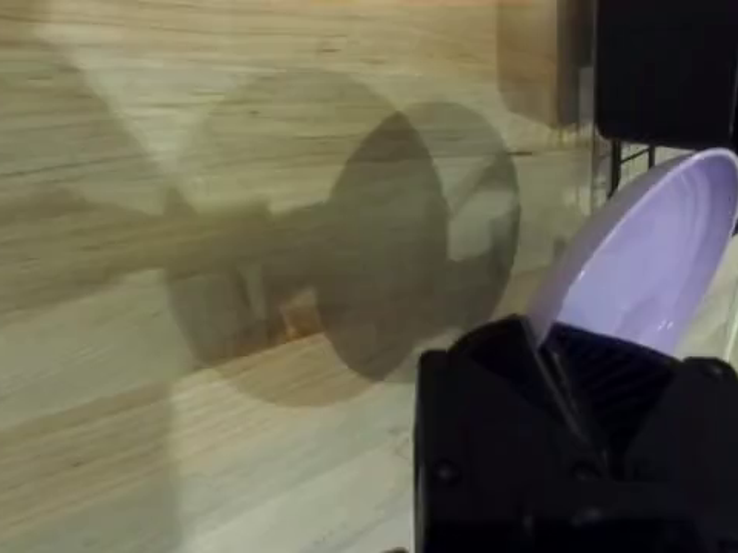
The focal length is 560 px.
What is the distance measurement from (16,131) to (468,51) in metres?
0.24

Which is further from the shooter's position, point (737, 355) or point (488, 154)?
point (737, 355)

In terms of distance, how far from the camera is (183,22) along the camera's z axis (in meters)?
0.23

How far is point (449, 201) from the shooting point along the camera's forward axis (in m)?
0.36

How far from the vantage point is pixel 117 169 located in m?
0.23

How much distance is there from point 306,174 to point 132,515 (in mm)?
180

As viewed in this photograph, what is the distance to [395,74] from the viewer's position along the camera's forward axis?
304 mm

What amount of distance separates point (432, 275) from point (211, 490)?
18.0cm

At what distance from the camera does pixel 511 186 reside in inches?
15.57

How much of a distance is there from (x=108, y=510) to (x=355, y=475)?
15.1cm

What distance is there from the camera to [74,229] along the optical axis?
22.1 cm

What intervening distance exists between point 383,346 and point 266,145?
0.15 m

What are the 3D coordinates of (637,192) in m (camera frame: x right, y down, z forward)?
(0.097, -0.030, 0.196)

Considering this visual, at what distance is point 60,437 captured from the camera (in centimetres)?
23.6

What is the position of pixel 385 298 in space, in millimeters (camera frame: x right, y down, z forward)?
(10, 14, 339)

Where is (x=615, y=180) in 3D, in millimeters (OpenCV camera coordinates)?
(221, -86, 490)

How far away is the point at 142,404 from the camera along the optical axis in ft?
0.84

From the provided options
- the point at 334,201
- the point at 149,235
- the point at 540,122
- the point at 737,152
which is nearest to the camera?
the point at 149,235

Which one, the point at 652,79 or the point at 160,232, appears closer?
the point at 160,232

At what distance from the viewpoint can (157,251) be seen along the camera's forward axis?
24.3 centimetres

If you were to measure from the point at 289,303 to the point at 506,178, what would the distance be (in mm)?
186

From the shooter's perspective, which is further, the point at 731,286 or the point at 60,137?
the point at 731,286

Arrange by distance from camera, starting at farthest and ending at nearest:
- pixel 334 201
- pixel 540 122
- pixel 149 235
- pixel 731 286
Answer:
1. pixel 731 286
2. pixel 540 122
3. pixel 334 201
4. pixel 149 235
